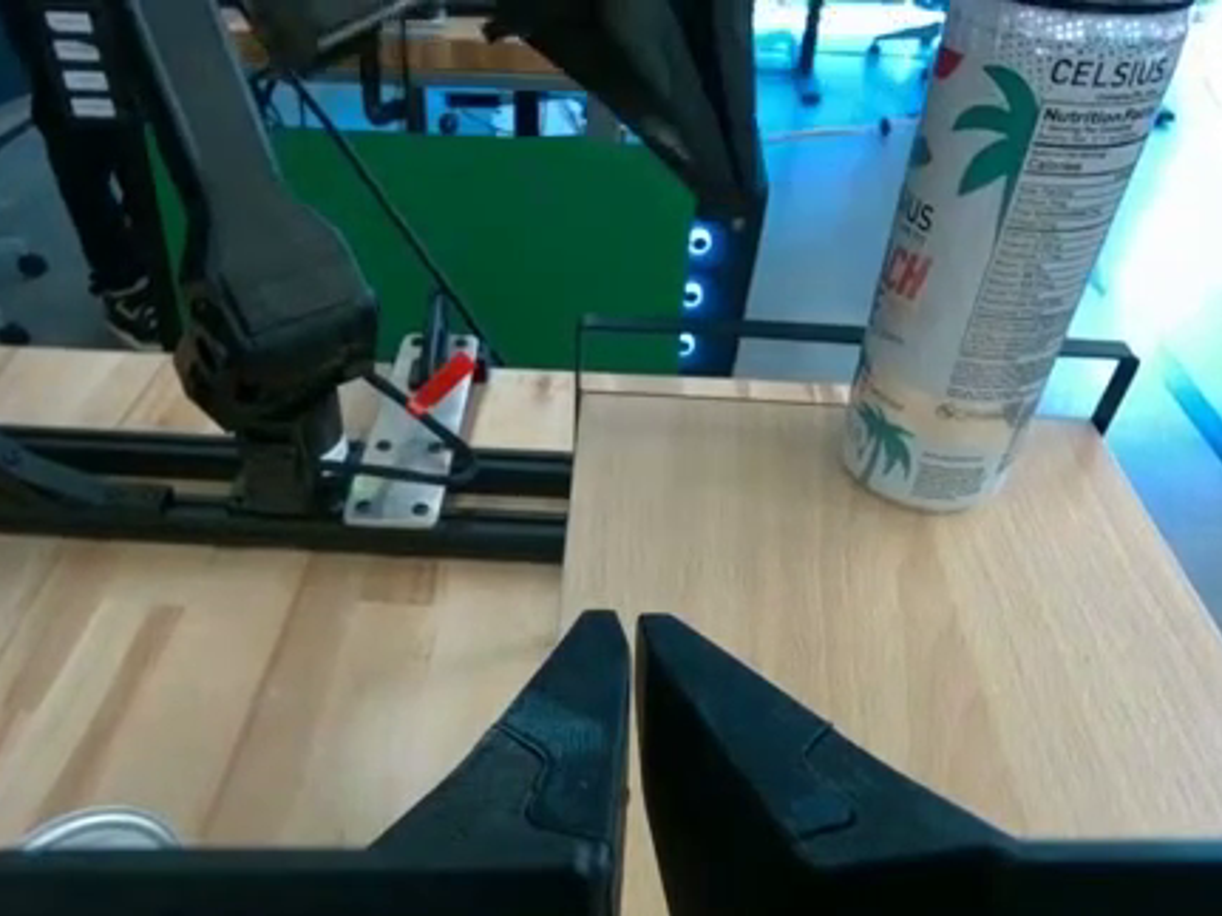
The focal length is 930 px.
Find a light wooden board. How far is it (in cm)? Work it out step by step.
Position in the image: (996, 636)
Endpoints: (566, 595), (1220, 639)
Size in pixels = sqrt((1220 - 566)^2 + (639 - 595)^2) = 655 px
Real size ≈ 19.3 cm
Distance = focal length * real size / size in pixels = 930 * 19.3 / 655 = 27.4 cm
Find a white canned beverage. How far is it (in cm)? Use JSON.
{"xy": [1053, 69], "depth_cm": 21.8}
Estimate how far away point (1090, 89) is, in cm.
21.9
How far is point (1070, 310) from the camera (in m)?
0.261
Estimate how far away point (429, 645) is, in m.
0.455
